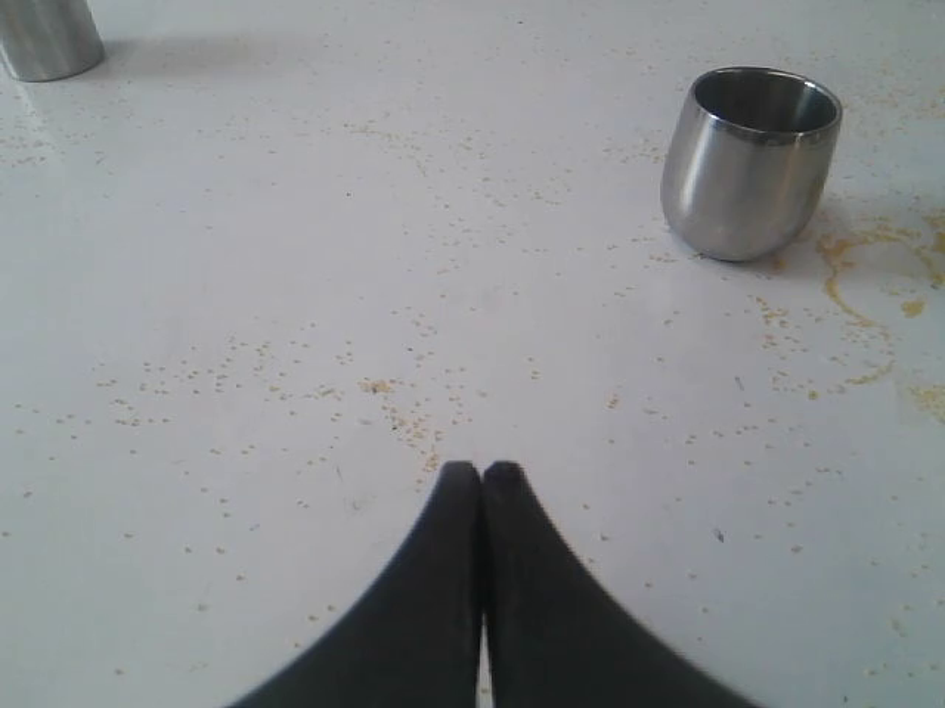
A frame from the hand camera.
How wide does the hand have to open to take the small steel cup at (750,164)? about 0.071 metres
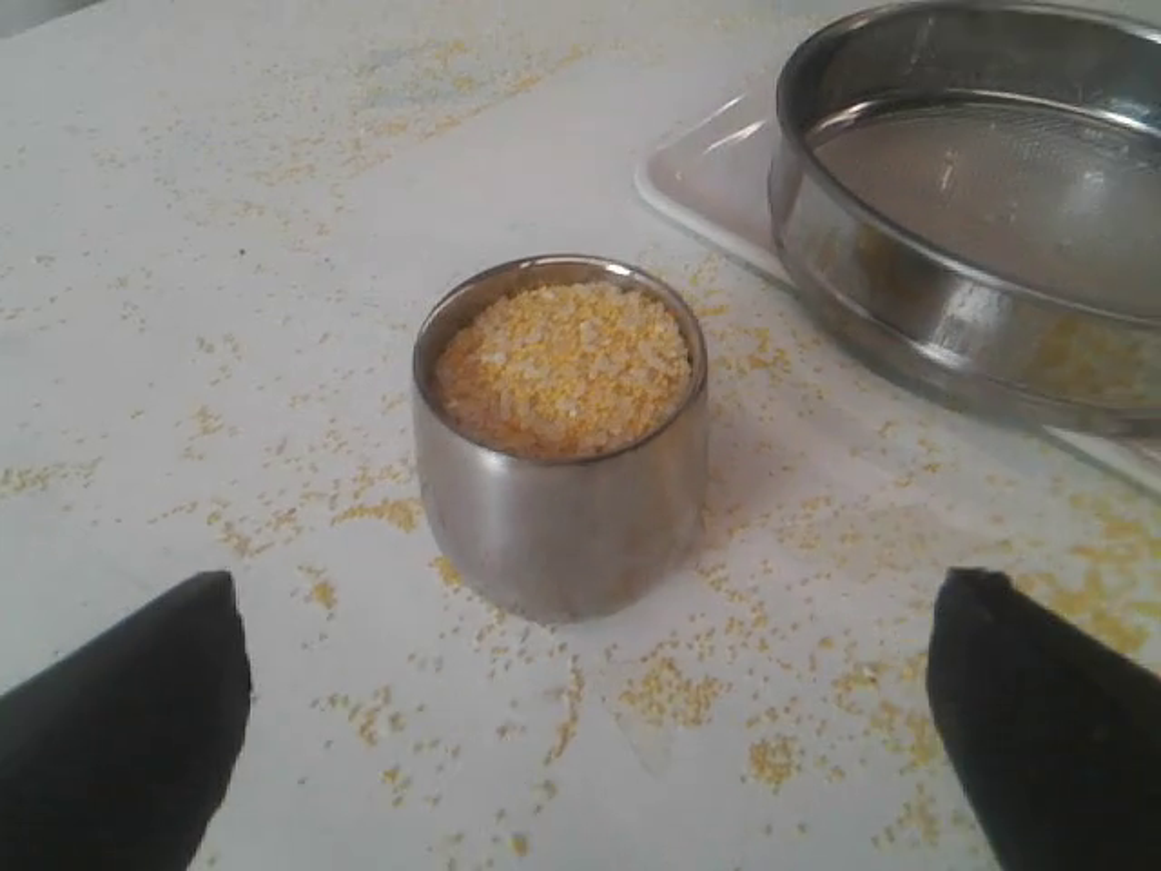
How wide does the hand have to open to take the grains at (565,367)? about 0.059 metres
